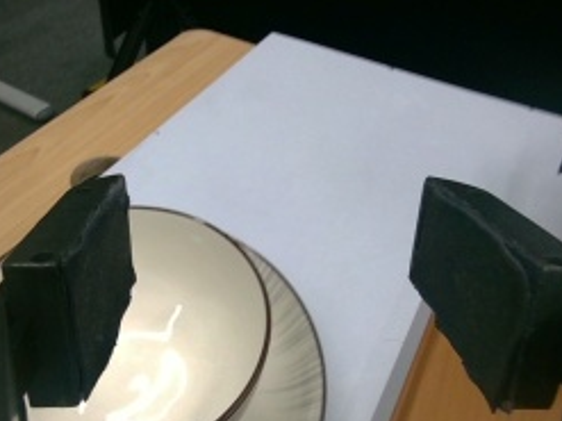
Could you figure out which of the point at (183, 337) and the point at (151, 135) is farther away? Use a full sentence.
Between the point at (151, 135) and the point at (183, 337), the one that lies farther from the camera is the point at (151, 135).
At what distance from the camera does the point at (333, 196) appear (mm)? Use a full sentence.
Measured from the camera, the point at (333, 196) is 349 mm away.
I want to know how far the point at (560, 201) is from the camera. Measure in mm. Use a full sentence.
Along the camera's viewing axis, the point at (560, 201) is 368 mm out.
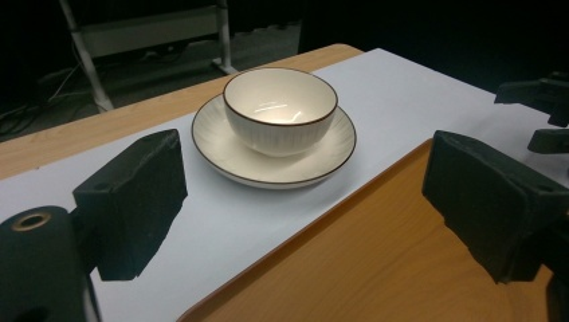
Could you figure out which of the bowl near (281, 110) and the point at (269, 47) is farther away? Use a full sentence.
Between the point at (269, 47) and the bowl near (281, 110), the one that lies farther from the camera is the point at (269, 47).
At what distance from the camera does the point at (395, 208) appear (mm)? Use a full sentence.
Measured from the camera, the point at (395, 208) is 286 mm away.
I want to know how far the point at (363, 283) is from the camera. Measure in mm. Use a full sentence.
Along the camera's viewing axis, the point at (363, 283) is 228 mm out.
